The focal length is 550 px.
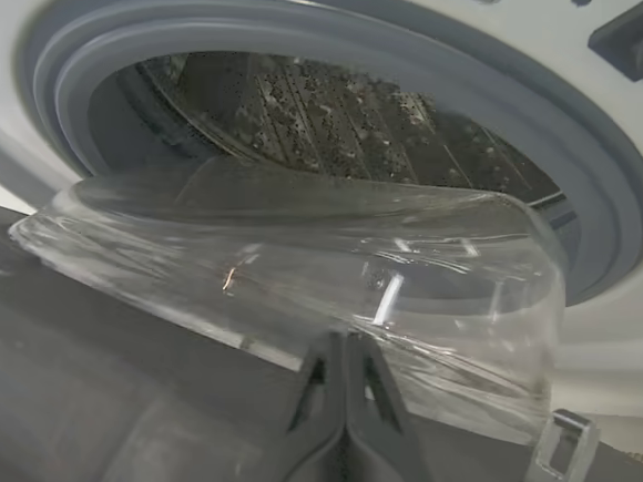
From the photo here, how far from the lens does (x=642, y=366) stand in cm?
35.8

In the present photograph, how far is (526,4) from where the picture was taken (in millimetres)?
130

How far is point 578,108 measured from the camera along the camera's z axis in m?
0.156

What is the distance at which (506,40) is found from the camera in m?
0.142

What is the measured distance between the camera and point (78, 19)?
191 mm
